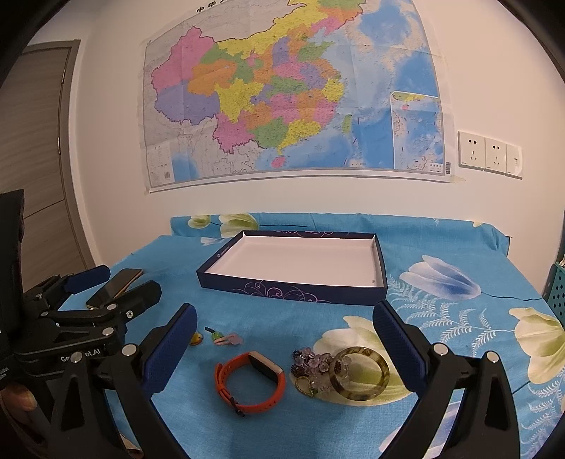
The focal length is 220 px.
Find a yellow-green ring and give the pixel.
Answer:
[196,339]

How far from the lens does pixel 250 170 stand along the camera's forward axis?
0.54 meters

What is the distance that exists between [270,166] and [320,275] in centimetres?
31.2

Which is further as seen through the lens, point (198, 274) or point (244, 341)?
point (198, 274)

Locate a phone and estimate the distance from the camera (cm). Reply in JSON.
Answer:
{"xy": [115, 288], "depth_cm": 33.9}

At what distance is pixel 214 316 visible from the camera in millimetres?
283

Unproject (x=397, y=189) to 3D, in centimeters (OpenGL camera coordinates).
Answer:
(26.7, 13.0, -44.9)

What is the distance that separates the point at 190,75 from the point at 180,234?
0.52m

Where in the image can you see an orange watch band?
(250, 382)

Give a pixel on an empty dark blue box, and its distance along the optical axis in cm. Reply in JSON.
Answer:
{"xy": [292, 291], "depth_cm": 29.8}

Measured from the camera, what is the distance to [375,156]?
0.44 meters

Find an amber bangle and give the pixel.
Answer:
[360, 375]

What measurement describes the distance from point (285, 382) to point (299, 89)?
0.55 m

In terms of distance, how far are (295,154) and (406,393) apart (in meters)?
0.50

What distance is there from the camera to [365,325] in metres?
0.24

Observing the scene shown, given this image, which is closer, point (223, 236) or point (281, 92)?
point (281, 92)

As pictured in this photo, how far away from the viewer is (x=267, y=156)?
511 millimetres

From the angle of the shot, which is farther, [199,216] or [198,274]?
[199,216]

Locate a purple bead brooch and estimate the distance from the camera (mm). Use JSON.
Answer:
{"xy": [314, 367], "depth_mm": 187}

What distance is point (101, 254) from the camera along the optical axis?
1.01 m

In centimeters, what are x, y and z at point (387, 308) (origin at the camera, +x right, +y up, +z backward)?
(5.0, -3.1, -9.3)

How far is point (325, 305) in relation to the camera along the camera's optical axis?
28.7 cm

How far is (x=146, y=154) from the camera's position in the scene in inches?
24.19
